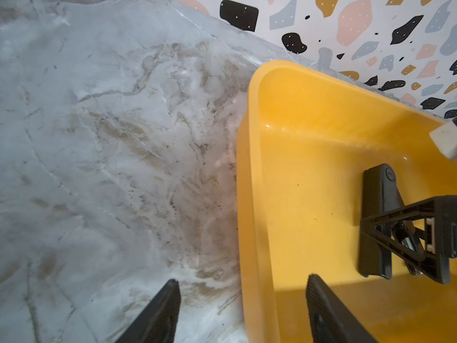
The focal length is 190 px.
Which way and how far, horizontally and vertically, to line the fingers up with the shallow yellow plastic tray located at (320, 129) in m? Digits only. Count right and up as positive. (+0.098, +0.032)
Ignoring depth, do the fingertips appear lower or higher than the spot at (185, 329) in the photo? Higher
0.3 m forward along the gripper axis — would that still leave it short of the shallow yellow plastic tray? No
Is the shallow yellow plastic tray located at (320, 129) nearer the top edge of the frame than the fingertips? Yes
